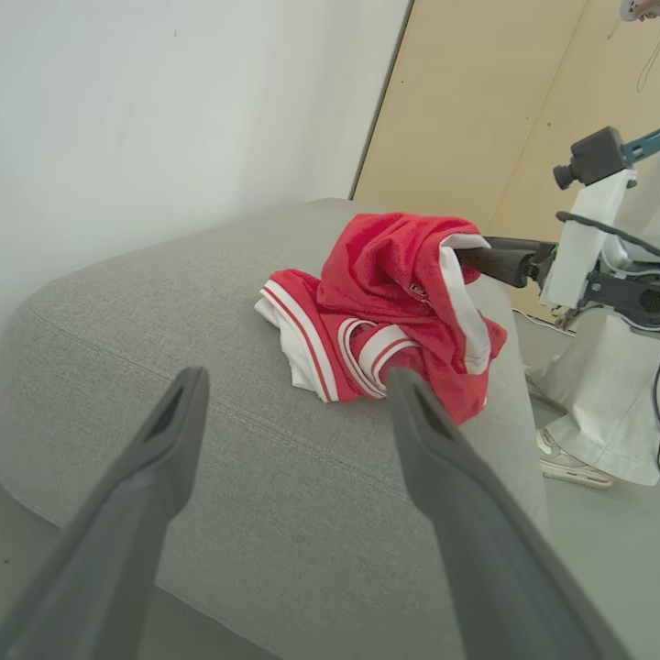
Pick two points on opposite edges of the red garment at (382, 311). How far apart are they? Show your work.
Actual span ≈ 14.2 cm
Endpoints: (369, 396), (399, 214)
Apparent span = sqrt((399 - 369)^2 + (396 - 214)^2) = 184 px
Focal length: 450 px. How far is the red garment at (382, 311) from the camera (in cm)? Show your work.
Distance from the camera = focal length * actual span / apparent span = 450 * 14.2 / 184 = 34.7 cm
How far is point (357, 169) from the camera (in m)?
1.544
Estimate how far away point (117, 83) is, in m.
0.531
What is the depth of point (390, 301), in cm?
34.0
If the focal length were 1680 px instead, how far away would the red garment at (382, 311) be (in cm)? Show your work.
Distance from the camera = focal length * actual span / apparent span = 1680 * 14.2 / 184 = 129.7 cm
